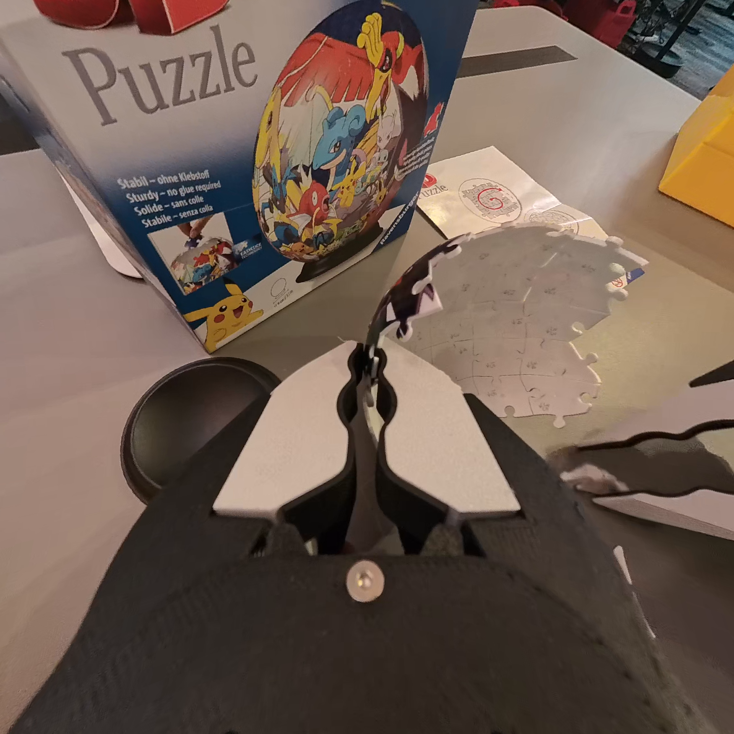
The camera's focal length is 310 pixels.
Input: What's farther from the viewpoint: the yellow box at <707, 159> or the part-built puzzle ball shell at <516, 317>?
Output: Of the yellow box at <707, 159> and the part-built puzzle ball shell at <516, 317>, the one with the larger depth is the yellow box.
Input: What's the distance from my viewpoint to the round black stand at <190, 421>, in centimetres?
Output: From where the picture was taken, the round black stand at <190, 421> is about 16.2 cm away.
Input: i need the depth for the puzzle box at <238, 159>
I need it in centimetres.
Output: The puzzle box at <238, 159> sits 12.0 cm from the camera.
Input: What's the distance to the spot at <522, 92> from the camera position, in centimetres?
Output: Seen from the camera, the spot at <522, 92> lies at a depth of 41.5 cm.
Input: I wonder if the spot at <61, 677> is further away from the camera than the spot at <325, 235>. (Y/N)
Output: N.
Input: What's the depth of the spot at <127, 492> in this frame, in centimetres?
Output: The camera sees the spot at <127, 492> at a depth of 15.5 cm.
